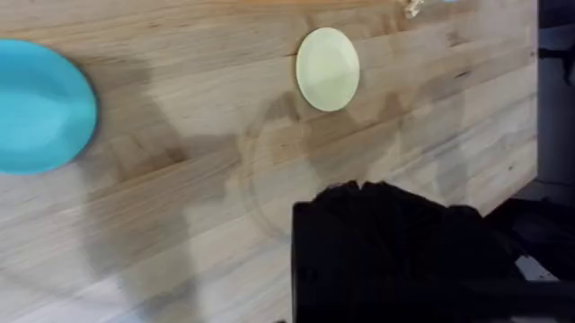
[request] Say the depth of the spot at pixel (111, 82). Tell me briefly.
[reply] The spot at pixel (111, 82) sits 33 centimeters from the camera.
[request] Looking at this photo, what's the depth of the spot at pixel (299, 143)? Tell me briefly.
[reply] The spot at pixel (299, 143) is at a depth of 46 centimeters.
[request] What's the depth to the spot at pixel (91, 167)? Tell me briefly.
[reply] The depth of the spot at pixel (91, 167) is 33 centimeters.
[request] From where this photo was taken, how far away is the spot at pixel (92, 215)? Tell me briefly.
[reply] The z-distance from the camera to the spot at pixel (92, 215) is 33 centimeters.
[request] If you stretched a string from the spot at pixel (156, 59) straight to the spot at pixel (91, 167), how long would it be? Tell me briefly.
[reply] The distance from the spot at pixel (156, 59) to the spot at pixel (91, 167) is 13 centimeters.
